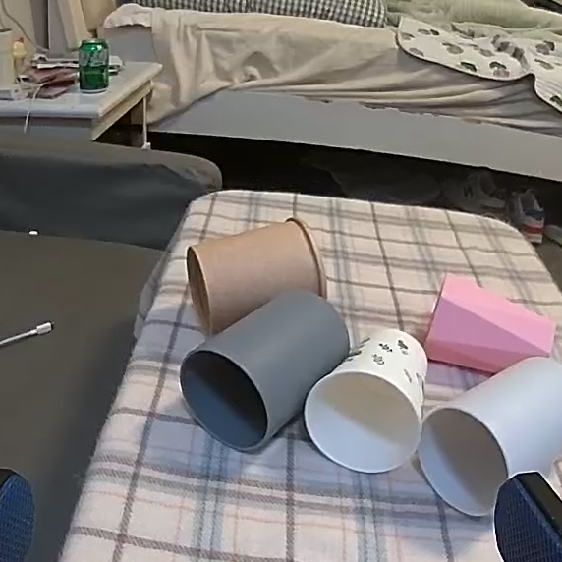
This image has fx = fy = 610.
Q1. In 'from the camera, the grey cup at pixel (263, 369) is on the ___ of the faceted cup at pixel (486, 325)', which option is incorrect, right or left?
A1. right

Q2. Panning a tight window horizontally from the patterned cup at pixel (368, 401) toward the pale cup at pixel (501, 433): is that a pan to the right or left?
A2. right

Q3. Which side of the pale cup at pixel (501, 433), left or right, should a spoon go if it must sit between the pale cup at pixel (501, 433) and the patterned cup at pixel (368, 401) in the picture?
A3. left

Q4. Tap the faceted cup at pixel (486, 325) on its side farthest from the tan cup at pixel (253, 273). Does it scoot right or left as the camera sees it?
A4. left

